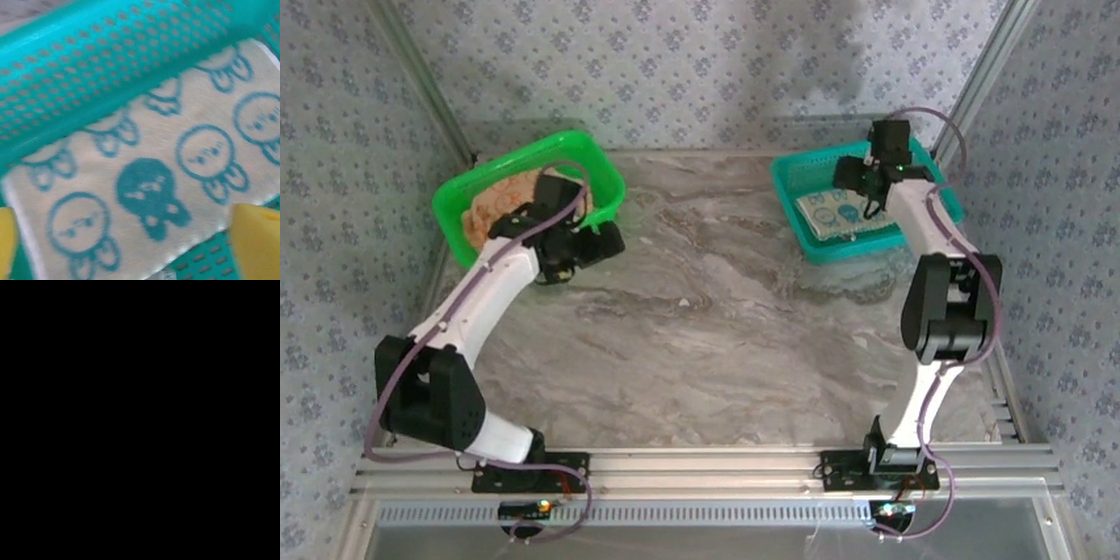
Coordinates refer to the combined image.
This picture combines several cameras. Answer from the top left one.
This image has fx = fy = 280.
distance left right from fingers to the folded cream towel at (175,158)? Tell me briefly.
Best guess: 46 millimeters right.
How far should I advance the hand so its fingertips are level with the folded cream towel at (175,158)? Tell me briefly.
Around 124 millimeters to go.
